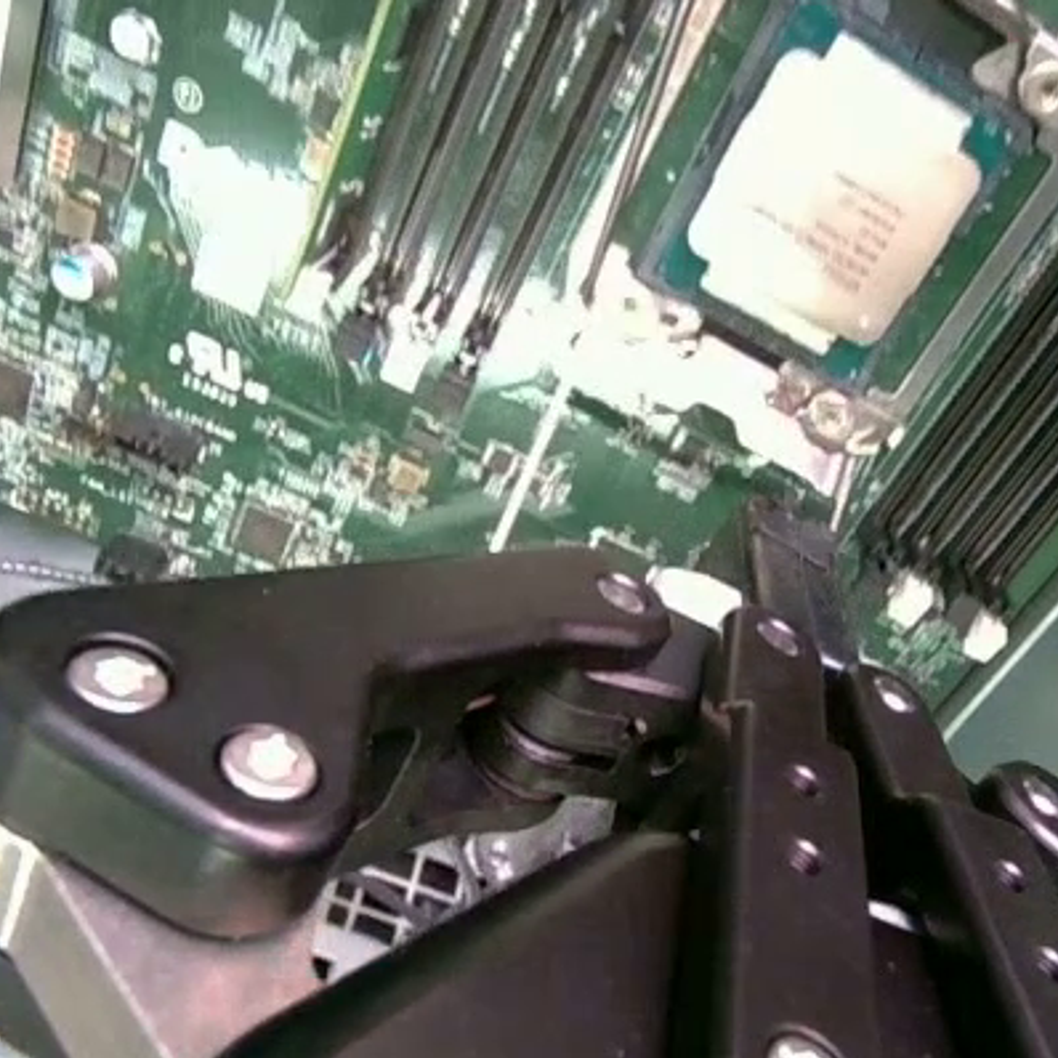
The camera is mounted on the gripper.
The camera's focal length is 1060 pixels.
The camera sees the cpu at a depth of 18.9 cm.
The true width of the cpu is 4.3 cm.
